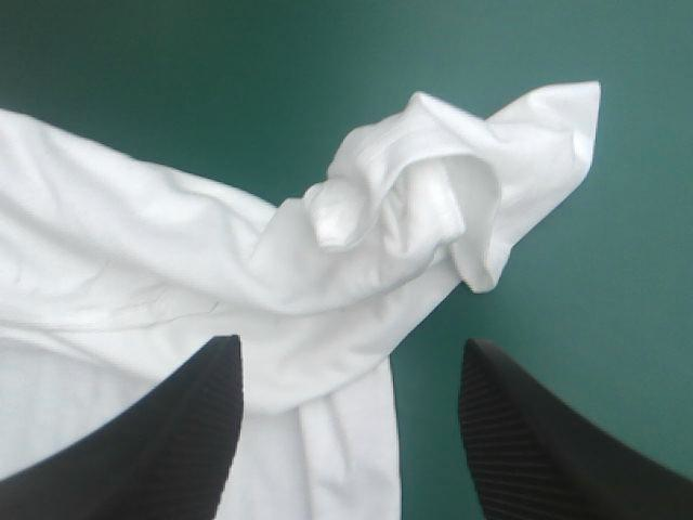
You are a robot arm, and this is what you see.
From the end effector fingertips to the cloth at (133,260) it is 19.7 centimetres.
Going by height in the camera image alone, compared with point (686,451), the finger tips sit higher.
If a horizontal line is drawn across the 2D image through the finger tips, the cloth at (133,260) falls above it.
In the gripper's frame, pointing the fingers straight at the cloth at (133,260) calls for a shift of 11.3 centimetres left and 3.9 centimetres down.
